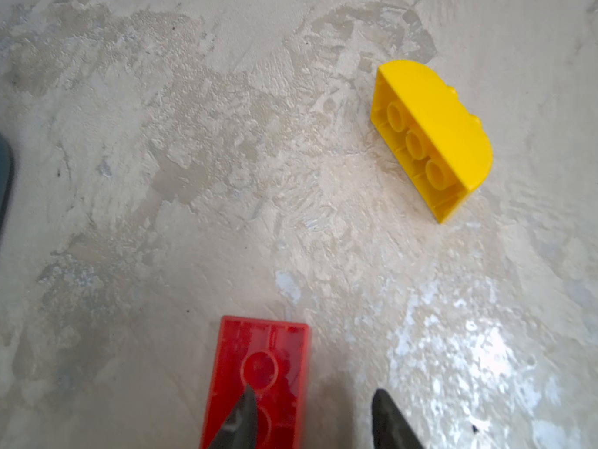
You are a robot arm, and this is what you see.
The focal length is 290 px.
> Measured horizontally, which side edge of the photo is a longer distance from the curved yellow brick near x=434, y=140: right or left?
Left.
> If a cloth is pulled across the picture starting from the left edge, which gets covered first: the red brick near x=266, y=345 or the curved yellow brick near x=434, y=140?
The red brick.
